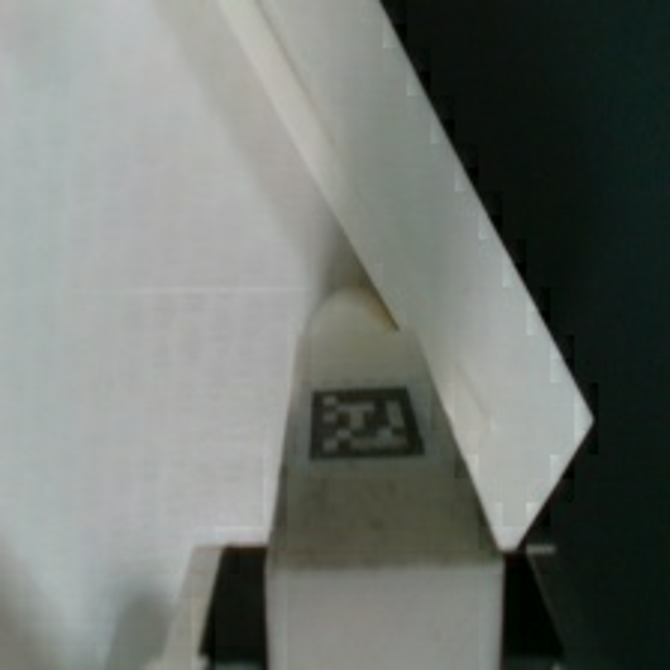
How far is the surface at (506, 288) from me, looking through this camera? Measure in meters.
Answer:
roughly 0.122 m
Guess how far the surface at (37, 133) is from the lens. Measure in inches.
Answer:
roughly 5.5 in
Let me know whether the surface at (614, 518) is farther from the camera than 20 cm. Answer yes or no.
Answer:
no
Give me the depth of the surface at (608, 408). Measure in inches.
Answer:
roughly 6.1 in
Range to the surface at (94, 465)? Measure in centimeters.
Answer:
roughly 15.4 cm
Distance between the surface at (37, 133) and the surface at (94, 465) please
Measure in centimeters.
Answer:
roughly 6.0 cm
